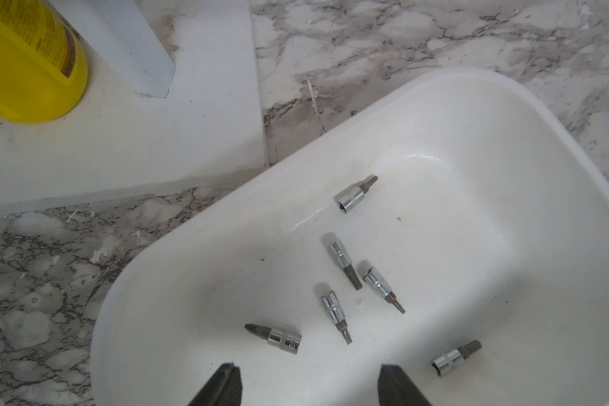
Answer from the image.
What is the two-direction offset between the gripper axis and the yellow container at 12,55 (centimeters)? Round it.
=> Move 16 cm to the left and 10 cm up.
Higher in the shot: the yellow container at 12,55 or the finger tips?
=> The yellow container at 12,55 is higher in the shot.
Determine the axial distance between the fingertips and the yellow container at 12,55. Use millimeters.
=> 97 mm.
